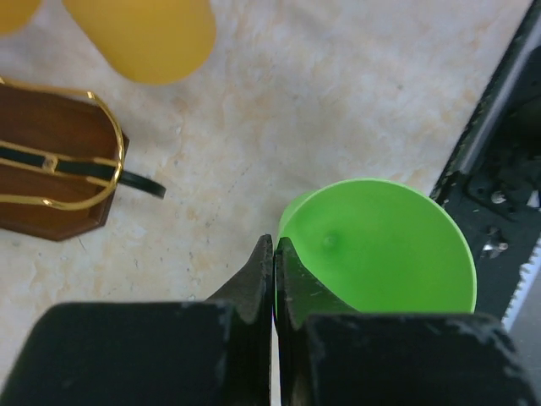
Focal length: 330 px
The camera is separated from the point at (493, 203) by 353 mm.
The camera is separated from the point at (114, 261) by 323 mm.
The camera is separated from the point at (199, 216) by 333 mm.
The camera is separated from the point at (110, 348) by 32 mm.
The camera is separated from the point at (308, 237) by 203 mm.
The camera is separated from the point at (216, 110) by 342 mm.
